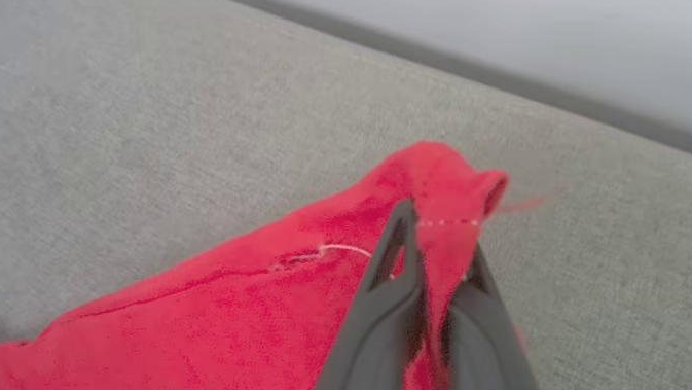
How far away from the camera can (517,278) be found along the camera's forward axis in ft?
0.77

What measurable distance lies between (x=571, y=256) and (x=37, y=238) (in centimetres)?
27.7

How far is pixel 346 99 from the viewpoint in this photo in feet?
0.94

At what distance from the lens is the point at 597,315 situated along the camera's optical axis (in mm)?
222

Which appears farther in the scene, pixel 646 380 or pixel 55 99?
pixel 55 99

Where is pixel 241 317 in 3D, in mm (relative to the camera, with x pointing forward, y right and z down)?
(221, -41, 48)

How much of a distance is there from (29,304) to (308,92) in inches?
7.04

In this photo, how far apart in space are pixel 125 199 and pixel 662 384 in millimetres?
277

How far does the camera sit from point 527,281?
0.766ft

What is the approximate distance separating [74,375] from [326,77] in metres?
0.18

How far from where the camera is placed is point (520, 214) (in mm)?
244

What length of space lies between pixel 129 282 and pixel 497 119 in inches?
8.13

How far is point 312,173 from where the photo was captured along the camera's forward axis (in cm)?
27.5

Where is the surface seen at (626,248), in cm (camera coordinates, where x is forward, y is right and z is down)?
(22.7, 13.2, 2.6)

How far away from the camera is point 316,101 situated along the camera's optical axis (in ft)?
0.95

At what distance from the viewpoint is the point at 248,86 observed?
0.990 ft

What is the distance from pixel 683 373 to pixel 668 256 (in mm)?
50

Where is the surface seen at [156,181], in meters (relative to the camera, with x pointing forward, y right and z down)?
(0.293, -0.102, -0.008)

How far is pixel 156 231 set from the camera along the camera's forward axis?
283 millimetres

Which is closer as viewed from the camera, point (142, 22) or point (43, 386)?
point (43, 386)

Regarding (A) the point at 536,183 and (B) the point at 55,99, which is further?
(B) the point at 55,99
